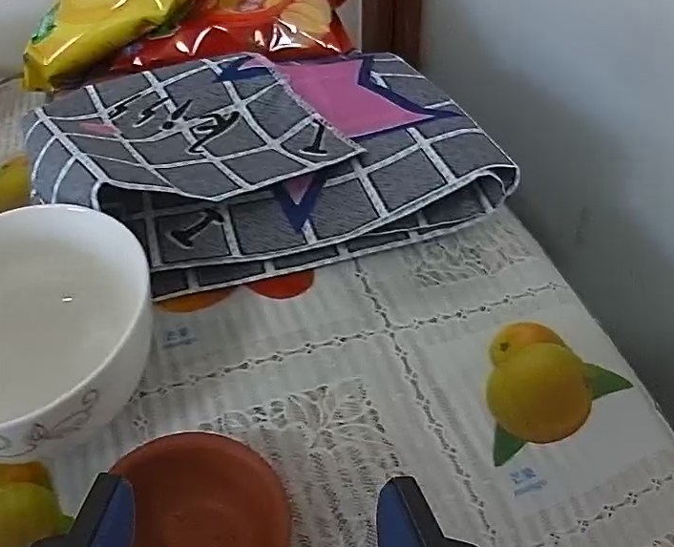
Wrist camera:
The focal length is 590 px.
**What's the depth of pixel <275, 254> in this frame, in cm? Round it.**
Maybe 29 centimeters.

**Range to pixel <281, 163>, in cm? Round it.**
Somewhere near 32 centimeters.

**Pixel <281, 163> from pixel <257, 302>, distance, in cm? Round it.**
I'd say 8 centimeters.

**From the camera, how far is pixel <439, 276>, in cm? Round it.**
31 centimeters, roughly.

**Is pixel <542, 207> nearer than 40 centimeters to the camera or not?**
No

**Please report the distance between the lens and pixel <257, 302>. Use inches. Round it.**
Around 11 inches.

